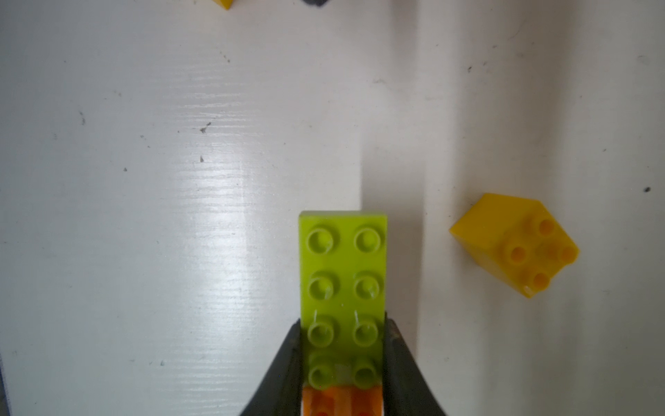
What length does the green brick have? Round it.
2 inches
